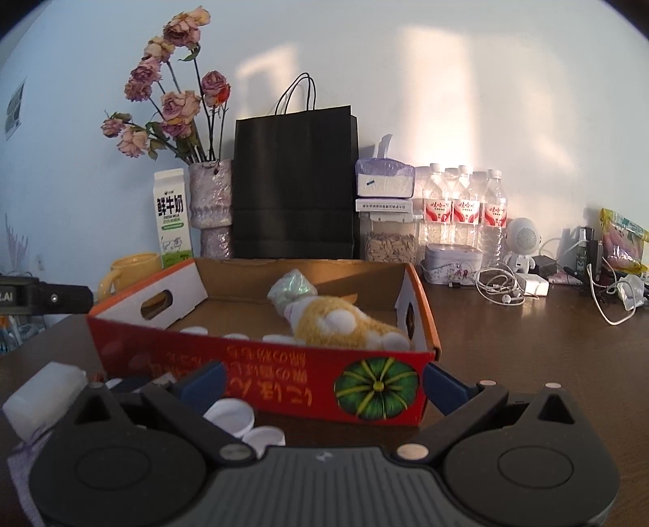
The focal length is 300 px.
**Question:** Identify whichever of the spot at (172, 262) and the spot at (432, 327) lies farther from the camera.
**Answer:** the spot at (172, 262)

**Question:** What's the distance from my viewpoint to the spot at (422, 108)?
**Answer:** 54.1 cm

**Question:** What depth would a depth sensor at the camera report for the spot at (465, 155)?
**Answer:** 55.4 cm

